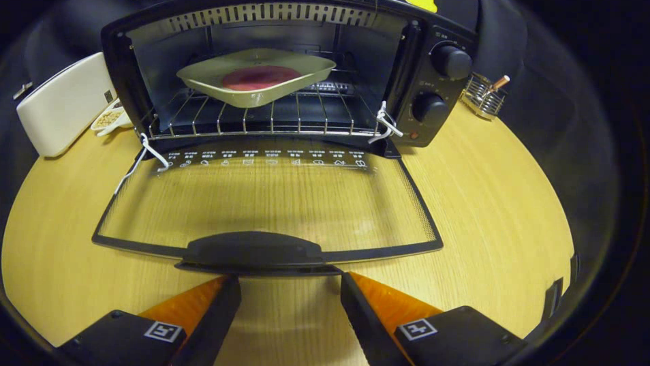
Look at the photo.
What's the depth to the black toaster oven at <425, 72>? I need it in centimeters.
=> 16.7 cm
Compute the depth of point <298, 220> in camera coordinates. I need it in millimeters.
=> 188 mm
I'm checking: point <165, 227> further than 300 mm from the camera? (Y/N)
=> N
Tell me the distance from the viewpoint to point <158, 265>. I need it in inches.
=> 5.4 in
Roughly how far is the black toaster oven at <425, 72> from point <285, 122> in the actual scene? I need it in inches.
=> 6.1 in
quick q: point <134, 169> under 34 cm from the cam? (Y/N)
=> Y
